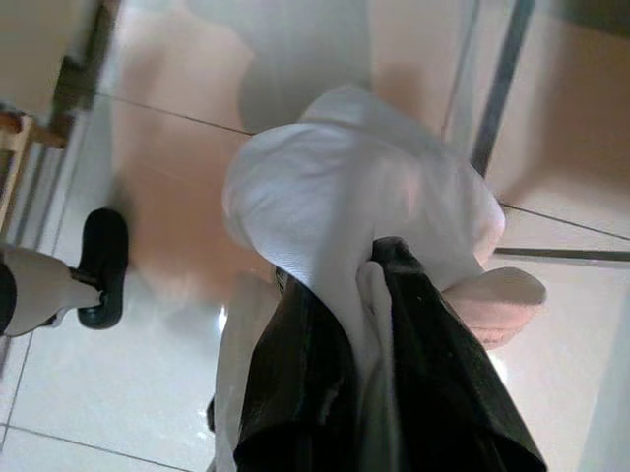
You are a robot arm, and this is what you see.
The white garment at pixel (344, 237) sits 7.6 cm from the camera.
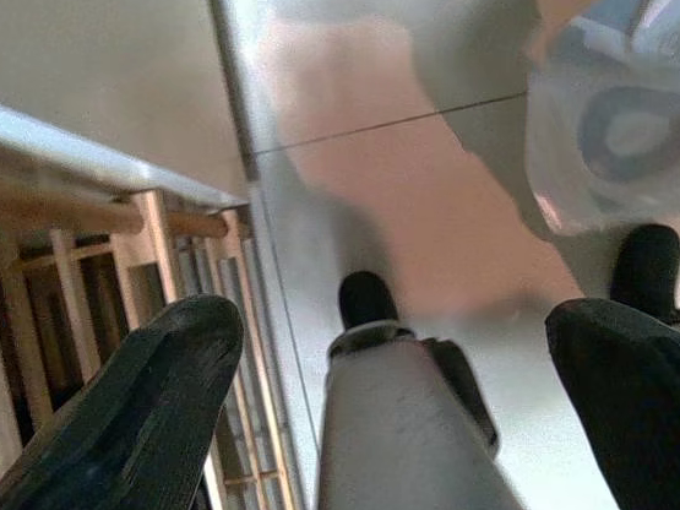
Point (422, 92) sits 60.3 cm from the camera.
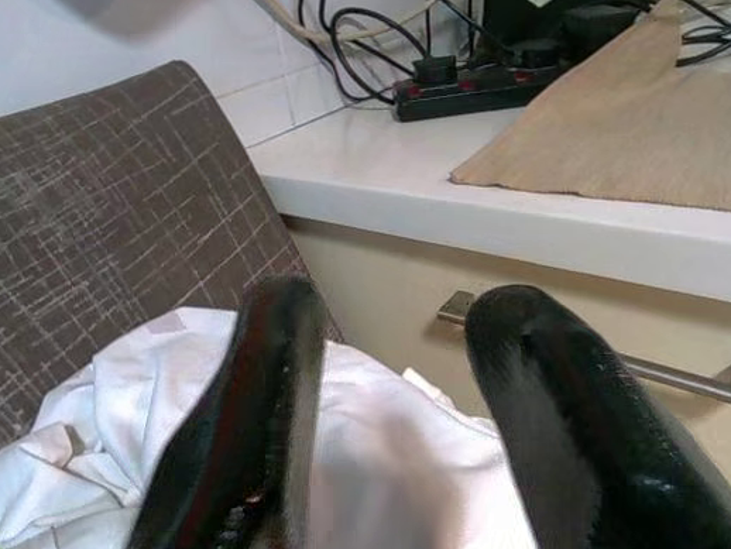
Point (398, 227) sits 41.2 cm from the camera.
